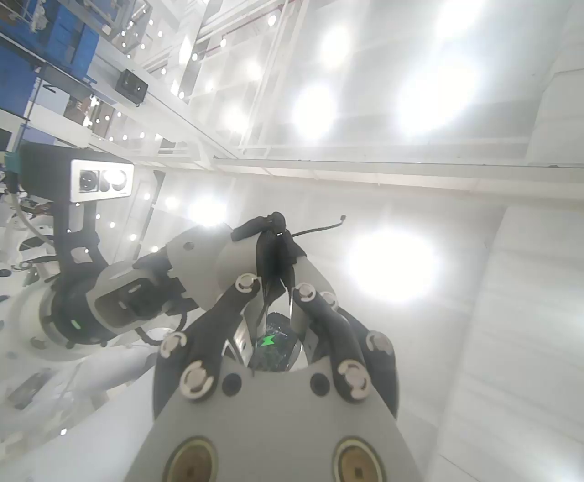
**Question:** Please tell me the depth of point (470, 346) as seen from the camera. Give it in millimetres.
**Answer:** Roughly 1557 millimetres.

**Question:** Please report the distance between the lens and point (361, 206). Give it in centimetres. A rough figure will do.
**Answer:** The camera is 247 centimetres from point (361, 206).

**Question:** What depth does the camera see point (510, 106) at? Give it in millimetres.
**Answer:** The camera is 1837 millimetres from point (510, 106).

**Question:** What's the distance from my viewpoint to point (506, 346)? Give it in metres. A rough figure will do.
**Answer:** 1.42 metres, roughly.

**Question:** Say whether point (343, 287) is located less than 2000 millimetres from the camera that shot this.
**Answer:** No

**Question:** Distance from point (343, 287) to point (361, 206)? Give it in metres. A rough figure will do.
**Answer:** Straight line: 0.99 metres.

